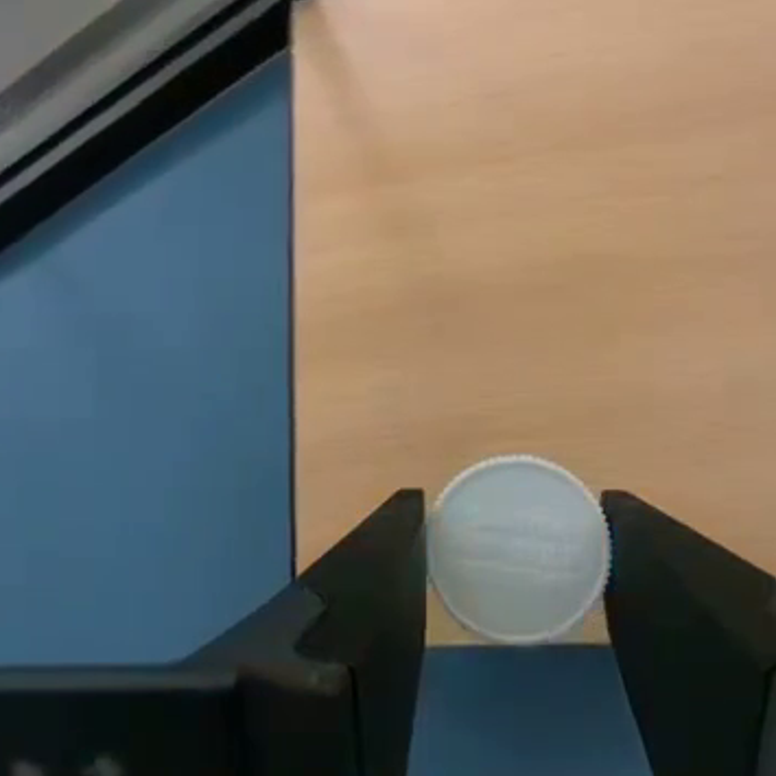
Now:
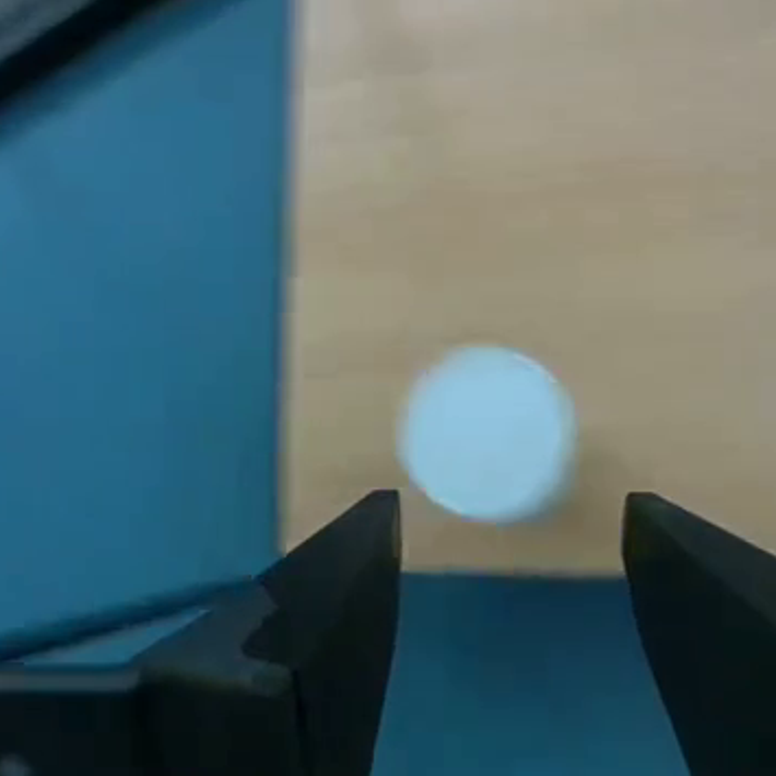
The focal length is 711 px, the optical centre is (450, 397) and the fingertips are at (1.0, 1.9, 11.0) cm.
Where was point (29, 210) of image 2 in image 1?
[58, 319]
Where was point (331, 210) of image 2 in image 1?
[326, 314]
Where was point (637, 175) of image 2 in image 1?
[619, 271]
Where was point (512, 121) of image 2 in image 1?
[495, 224]
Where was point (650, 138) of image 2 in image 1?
[629, 236]
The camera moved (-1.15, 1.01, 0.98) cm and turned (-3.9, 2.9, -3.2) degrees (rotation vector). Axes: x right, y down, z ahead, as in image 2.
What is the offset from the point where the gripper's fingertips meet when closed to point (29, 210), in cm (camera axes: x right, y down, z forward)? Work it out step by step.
Match in image 1: (58, 319)
Lens distortion: small
With the camera's turn undone = (58, 319) rotated by (3.9, -2.9, 3.2) degrees = (12, 243)
Shift in y = 243 - 210 = 33 px
Pixels from centre = 243 - 397 = -154 px
Depth = (focal length × move down - pixels from centre × move ahead) / shift = (711 × 1.01 - (-154) × 0.98) / 33 = (718.11 - (-150.92)) / 33 = 869.03 / 33 = 26.3 cm
Right of the camera ≈ -15.8 cm
Down from the camera ≈ -7.0 cm
From the fingertips = (right, down, depth) - fingertips = (-15.8, -7.0, 26.3) - (1.0, 1.9, 11.0) = (-16.8, -8.9, 15.3) cm
Would closing now pinch that exact spot? no
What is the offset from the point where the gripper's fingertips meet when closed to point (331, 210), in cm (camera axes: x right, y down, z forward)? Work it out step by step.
Match in image 1: (326, 314)
Lens distortion: small
With the camera's turn undone = (326, 314) rotated by (3.9, -2.9, 3.2) degrees = (293, 255)
Shift in y = 255 - 210 = 45 px
Pixels from centre = 255 - 397 = -142 px
Depth = (focal length × move down - pixels from centre × move ahead) / shift = (711 × 1.01 - (-142) × 0.98) / 45 = (718.11 - (-139.16)) / 45 = 857.27 / 45 = 19.1 cm
Right of the camera = (x - centre x) × depth / focal length = (331 - 450) × 19.1 / 711 = -3.2 cm
Down from the camera = (y - centre y) × depth / focal length = (210 - 397) × 19.1 / 711 = -5.0 cm
From the fingertips = (right, down, depth) - fingertips = (-3.2, -5.0, 19.1) - (1.0, 1.9, 11.0) = (-4.2, -6.9, 8.1) cm
Would closing now pinch that exact spot? no
